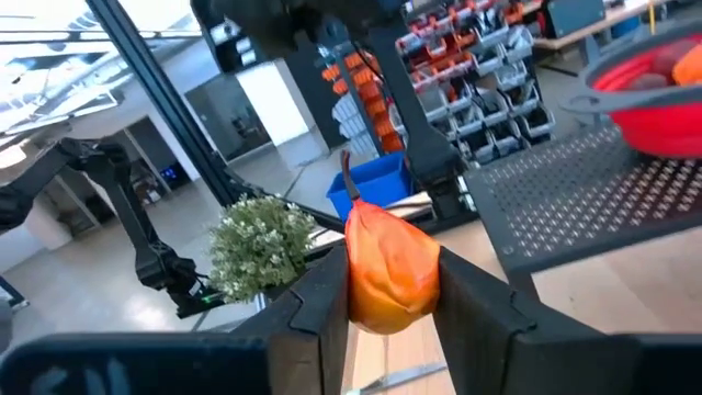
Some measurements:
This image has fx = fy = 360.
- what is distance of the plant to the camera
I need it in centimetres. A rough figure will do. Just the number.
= 52
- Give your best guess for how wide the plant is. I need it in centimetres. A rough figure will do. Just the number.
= 15
